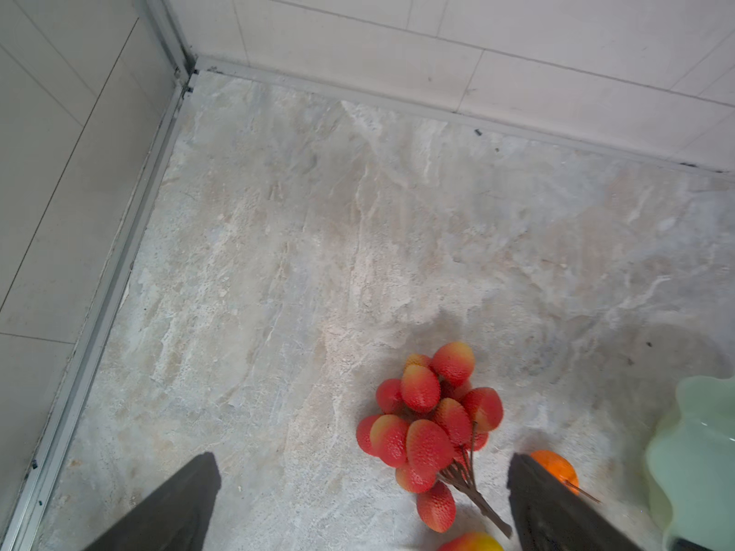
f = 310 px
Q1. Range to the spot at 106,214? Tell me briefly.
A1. The camera is 345 mm from the spot at 106,214.

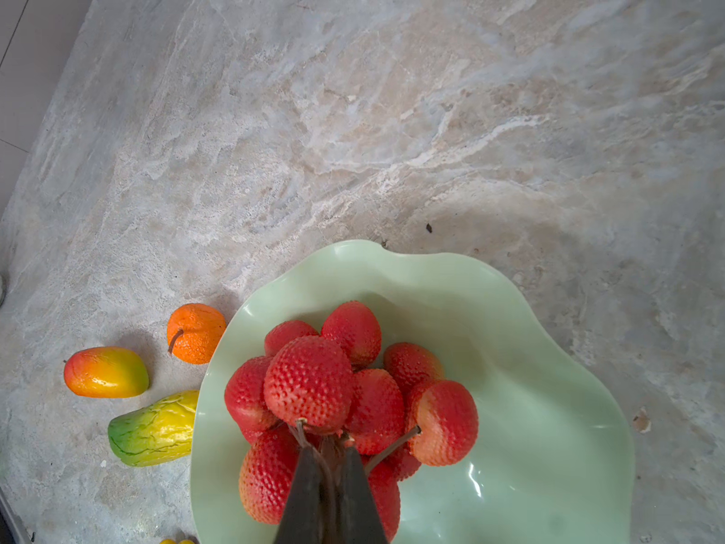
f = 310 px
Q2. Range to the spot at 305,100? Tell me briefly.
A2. The camera is 289 mm from the spot at 305,100.

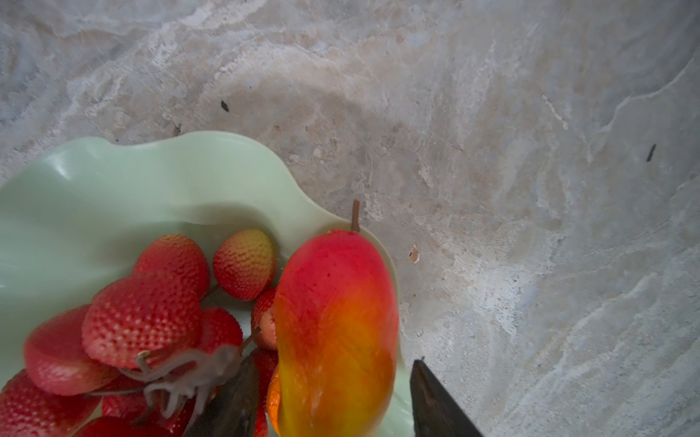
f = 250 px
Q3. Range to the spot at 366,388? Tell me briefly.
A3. The camera is 84 mm from the spot at 366,388.

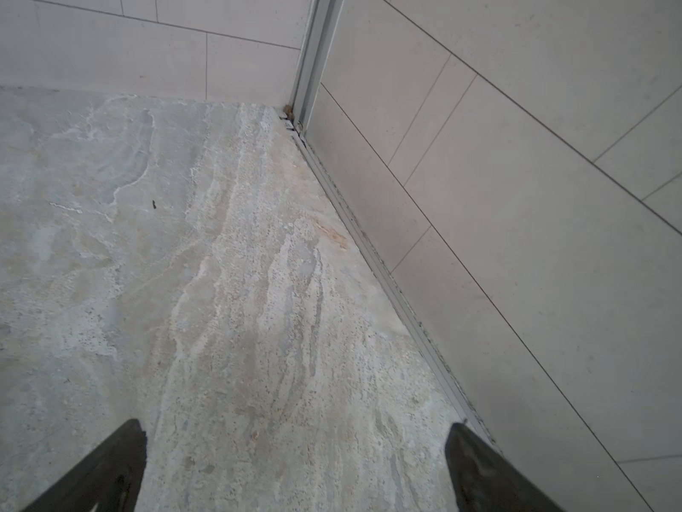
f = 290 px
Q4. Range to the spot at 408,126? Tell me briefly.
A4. The camera is 353 mm from the spot at 408,126.

